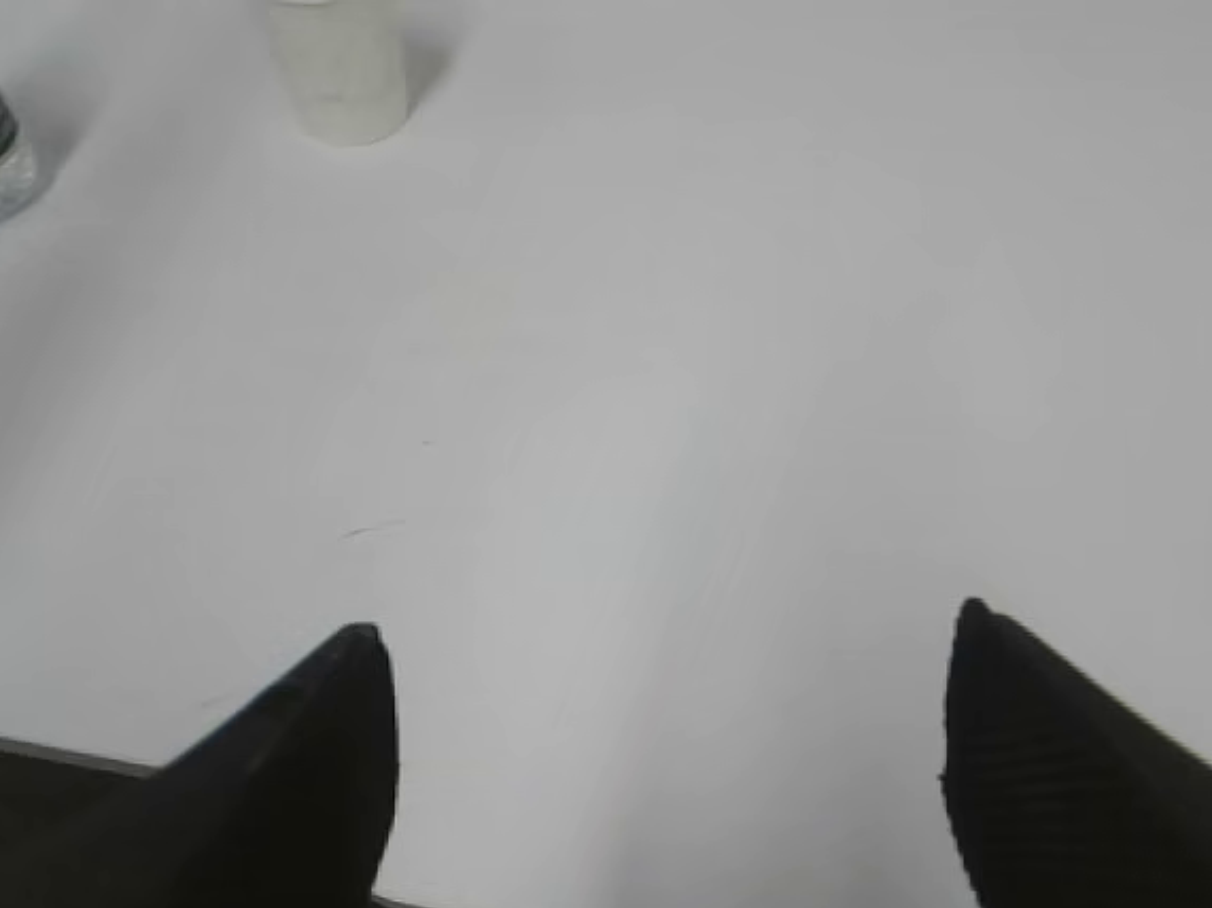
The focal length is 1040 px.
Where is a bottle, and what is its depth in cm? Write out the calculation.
Pixel: (340, 47)
Edge pixels: (283, 73), (404, 73)
Apparent size = 404 - 283 = 121 px
Actual size ≈ 5.3 cm
Distance from the camera = focal length * actual size / apparent size = 1040 * 5.3 / 121 = 45.6 cm
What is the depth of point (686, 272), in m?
0.46
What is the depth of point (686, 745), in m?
0.34
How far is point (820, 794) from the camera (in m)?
0.33
